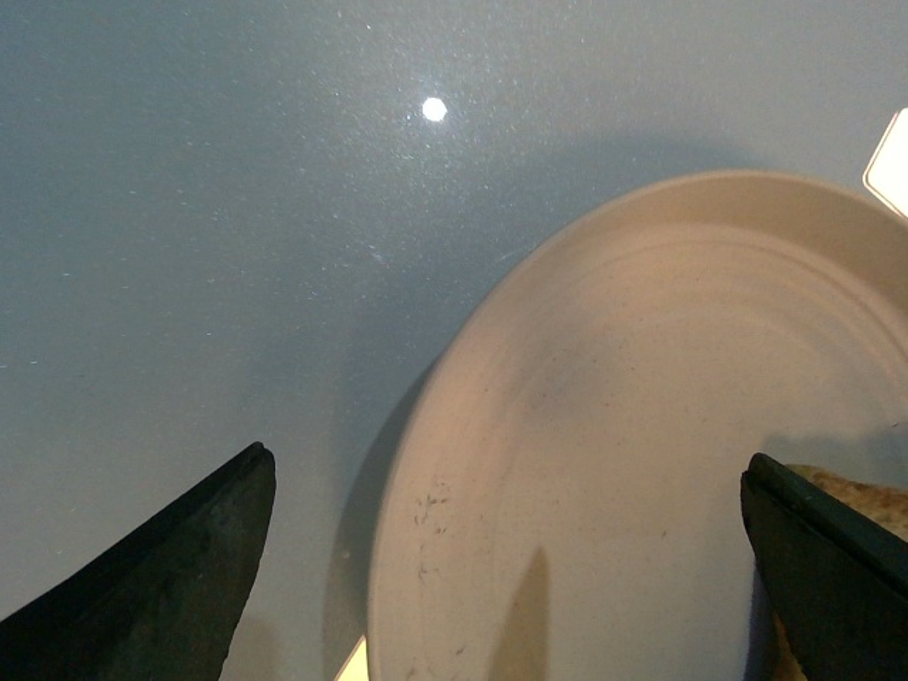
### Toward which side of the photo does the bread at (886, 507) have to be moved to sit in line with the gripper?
left

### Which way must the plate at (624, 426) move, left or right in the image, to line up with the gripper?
left

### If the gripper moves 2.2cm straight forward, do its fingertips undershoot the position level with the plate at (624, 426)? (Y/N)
Y

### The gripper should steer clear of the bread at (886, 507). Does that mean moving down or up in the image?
up

